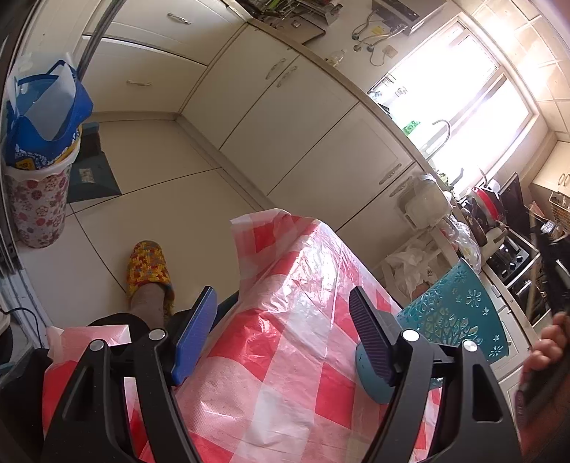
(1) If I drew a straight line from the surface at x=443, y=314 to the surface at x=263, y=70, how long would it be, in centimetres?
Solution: approx. 117.2 centimetres
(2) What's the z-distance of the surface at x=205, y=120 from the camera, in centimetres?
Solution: approx. 108.7 centimetres
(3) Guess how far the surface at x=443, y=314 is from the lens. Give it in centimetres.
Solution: approx. 16.3 centimetres
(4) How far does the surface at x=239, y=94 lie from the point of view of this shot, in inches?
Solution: approx. 38.7 inches
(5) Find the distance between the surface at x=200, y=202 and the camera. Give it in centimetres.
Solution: approx. 89.3 centimetres
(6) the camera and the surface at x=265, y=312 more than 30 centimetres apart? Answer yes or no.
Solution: no
